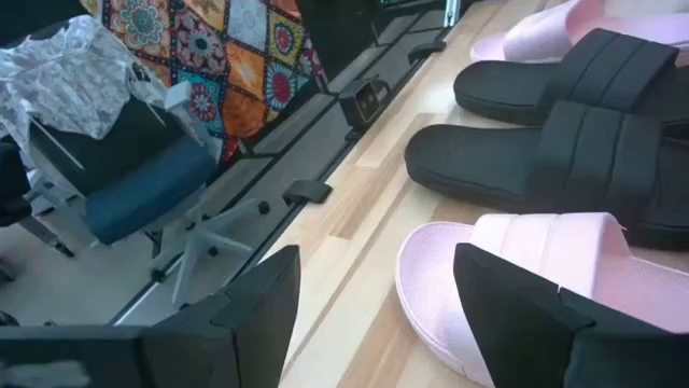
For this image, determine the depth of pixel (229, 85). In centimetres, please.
Somewhere near 209.8 cm.

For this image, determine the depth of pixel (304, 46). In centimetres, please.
Somewhere near 253.3 cm.

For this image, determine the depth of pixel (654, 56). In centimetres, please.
Somewhere near 28.2 cm.

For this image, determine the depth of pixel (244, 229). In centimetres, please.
Somewhere near 180.5 cm.

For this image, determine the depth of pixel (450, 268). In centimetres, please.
Somewhere near 23.8 cm.

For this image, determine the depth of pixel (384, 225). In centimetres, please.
Somewhere near 32.4 cm.

